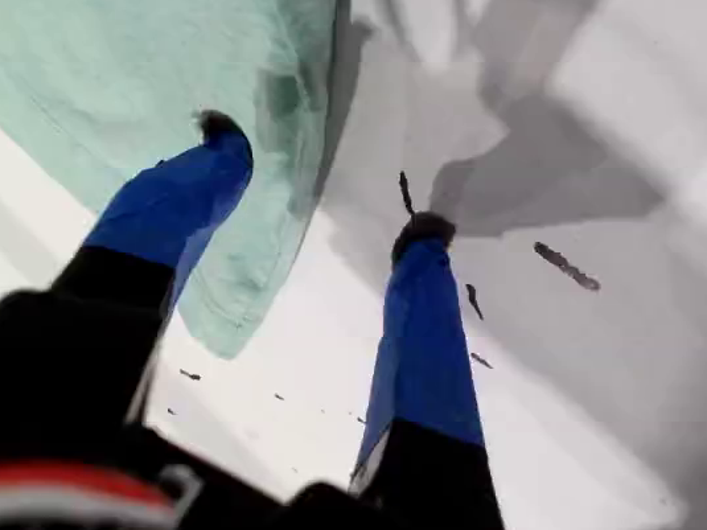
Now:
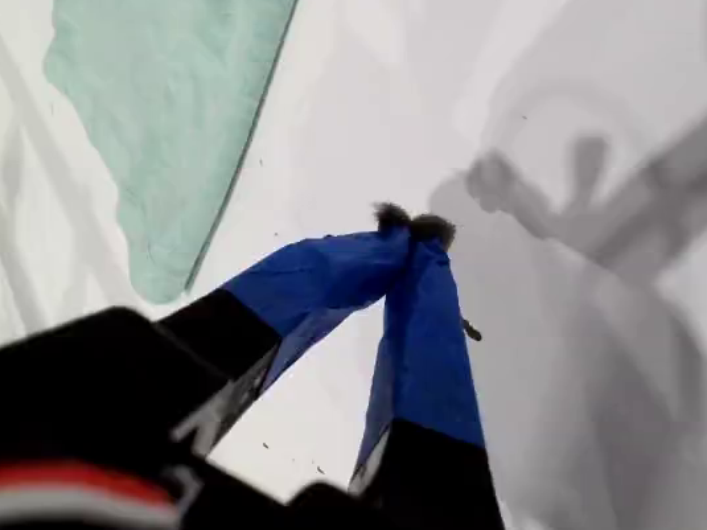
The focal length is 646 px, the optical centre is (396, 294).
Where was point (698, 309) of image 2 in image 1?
out of view
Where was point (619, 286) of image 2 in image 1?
out of view
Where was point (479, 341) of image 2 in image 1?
[595, 297]
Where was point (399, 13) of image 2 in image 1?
out of view
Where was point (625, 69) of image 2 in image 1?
out of view
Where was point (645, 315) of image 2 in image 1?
out of view
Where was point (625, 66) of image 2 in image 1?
out of view
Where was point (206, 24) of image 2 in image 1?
out of view
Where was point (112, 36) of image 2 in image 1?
out of view
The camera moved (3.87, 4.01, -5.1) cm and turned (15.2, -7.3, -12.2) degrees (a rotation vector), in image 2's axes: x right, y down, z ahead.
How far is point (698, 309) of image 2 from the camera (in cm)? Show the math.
In image 1: out of view, so can't triangulate
Depth ~ 15.3 cm
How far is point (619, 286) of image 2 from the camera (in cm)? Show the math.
In image 1: out of view, so can't triangulate
Depth ~ 16.5 cm
